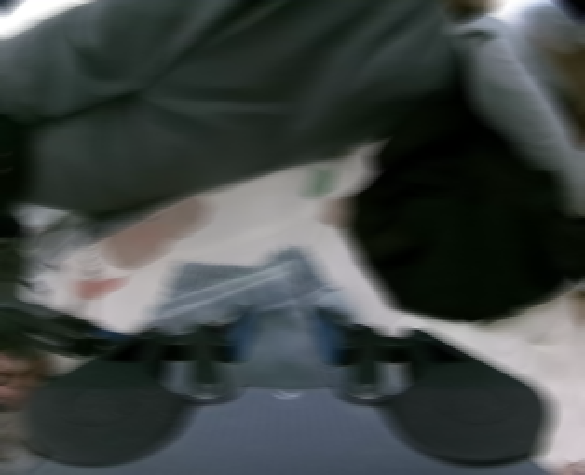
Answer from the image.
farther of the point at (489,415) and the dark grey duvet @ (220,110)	The dark grey duvet @ (220,110).
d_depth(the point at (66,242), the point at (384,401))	34.8 centimeters.
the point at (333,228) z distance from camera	30.5 centimeters.
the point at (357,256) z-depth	28.1 centimeters.
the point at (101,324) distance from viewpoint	29.5 centimeters.
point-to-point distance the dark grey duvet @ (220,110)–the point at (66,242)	40.8 centimeters.
